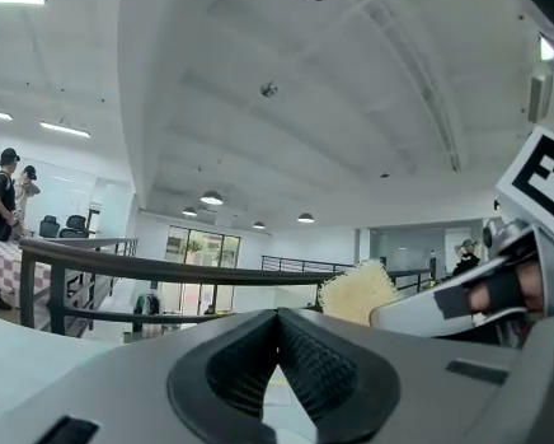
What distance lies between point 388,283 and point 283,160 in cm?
463.8

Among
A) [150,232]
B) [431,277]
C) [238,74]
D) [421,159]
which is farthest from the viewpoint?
[150,232]

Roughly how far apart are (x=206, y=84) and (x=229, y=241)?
4.658m

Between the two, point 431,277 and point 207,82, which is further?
point 431,277

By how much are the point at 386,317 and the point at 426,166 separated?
18.289 ft

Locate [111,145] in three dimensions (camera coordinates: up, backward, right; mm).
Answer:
(1725, -3323, -3770)

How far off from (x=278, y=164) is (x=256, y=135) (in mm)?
1188

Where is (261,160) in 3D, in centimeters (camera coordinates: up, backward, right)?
(151.2, -455.5, -39.3)

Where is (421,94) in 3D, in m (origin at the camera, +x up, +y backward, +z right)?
(1.676, -1.864, 1.909)

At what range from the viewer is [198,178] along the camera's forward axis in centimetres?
537.8

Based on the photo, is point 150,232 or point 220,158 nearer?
point 220,158

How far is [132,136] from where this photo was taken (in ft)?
5.491

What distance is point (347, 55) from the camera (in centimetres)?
189.7

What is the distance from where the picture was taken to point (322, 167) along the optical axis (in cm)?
470.7

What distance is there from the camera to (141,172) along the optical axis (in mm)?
2706

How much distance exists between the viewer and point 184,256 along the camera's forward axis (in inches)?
217.87

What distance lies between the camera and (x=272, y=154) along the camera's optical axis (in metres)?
4.304

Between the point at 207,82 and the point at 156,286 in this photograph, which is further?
the point at 156,286

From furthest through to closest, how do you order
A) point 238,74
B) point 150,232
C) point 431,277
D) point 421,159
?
1. point 150,232
2. point 421,159
3. point 431,277
4. point 238,74

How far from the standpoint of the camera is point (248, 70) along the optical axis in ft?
7.434

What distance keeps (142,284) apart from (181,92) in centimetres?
553.7

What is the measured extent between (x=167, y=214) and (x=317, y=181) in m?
4.742

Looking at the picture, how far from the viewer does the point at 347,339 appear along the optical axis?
0.068 metres
